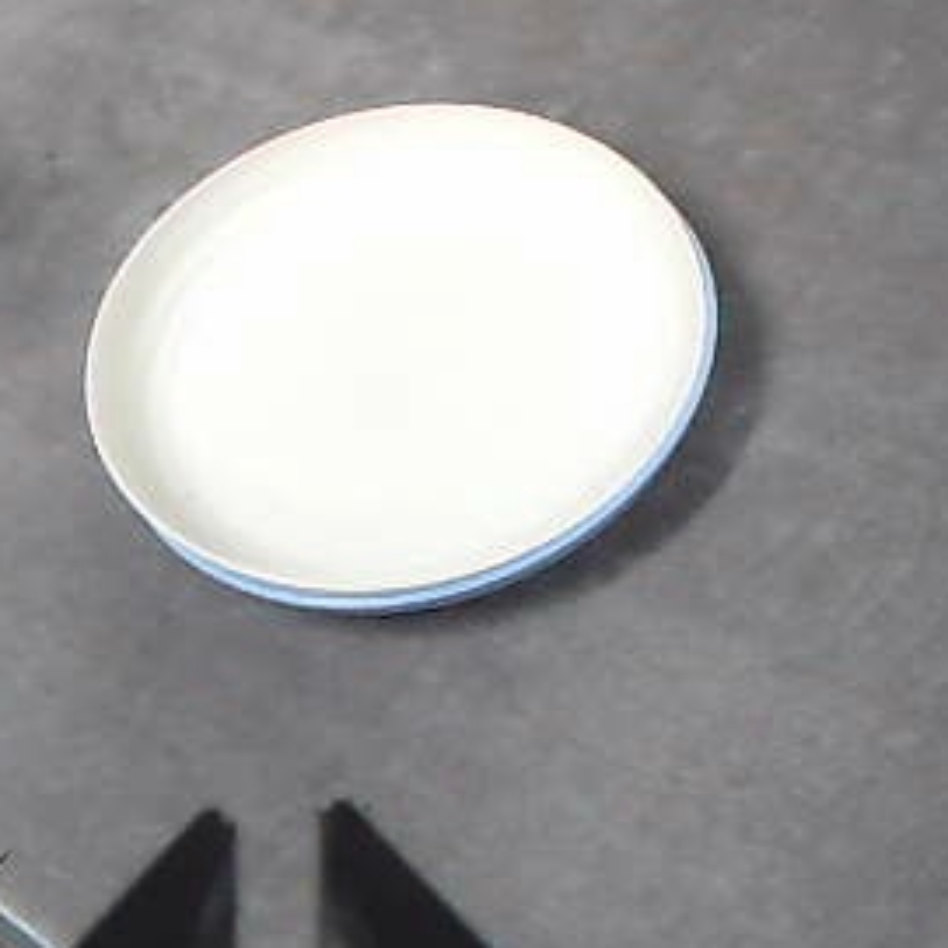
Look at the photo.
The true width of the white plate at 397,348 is 196 millimetres.
